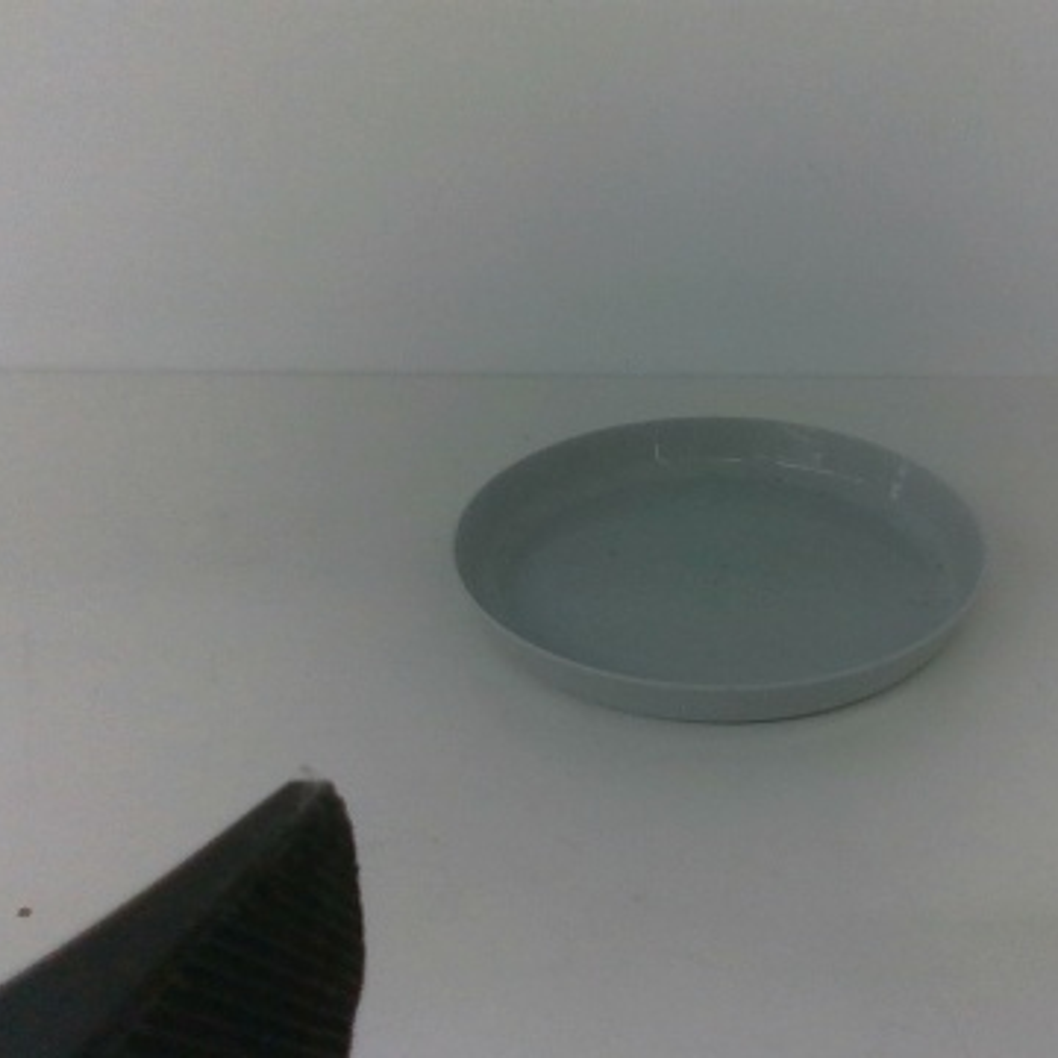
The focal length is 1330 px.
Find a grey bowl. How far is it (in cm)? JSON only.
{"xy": [724, 562], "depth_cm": 48.5}
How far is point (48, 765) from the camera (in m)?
0.379
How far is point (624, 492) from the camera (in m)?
0.524
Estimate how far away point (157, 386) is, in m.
0.613
